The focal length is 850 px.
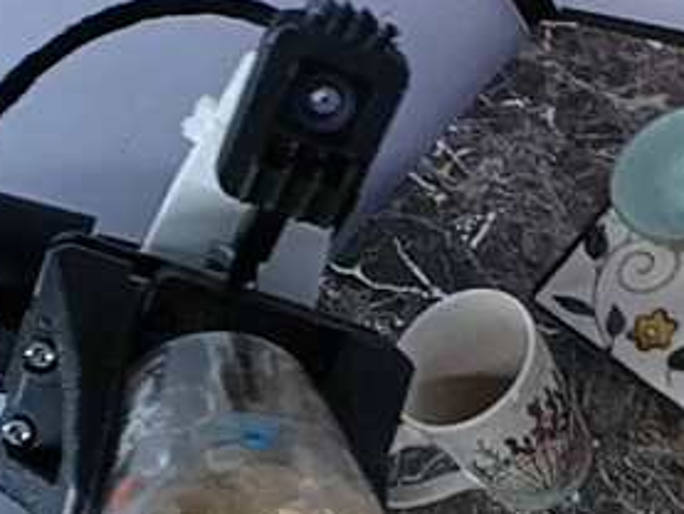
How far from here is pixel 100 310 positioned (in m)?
0.182

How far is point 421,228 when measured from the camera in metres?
0.774

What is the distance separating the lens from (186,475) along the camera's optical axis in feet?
0.413

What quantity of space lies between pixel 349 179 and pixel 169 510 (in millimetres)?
108

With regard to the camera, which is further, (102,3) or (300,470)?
(102,3)

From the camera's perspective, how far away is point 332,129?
20.1cm

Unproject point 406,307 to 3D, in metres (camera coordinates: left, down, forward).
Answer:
(-0.055, 0.043, 0.720)

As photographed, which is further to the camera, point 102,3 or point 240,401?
point 102,3

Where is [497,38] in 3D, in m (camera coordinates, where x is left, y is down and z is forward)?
(-0.175, -0.239, 0.906)

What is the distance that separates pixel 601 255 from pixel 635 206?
2.65 inches

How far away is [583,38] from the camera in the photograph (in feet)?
2.646

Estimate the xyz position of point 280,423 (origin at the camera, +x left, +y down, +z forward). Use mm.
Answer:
(10, 29, 144)

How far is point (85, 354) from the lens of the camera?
0.168m

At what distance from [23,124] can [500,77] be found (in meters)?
0.467

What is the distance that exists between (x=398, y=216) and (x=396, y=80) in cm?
60.4

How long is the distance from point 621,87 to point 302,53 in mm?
614

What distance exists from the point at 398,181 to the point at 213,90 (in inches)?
8.88

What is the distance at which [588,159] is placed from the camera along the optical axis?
705 millimetres

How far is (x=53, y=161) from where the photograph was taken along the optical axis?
0.695 meters

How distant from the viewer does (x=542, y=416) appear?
0.464 meters
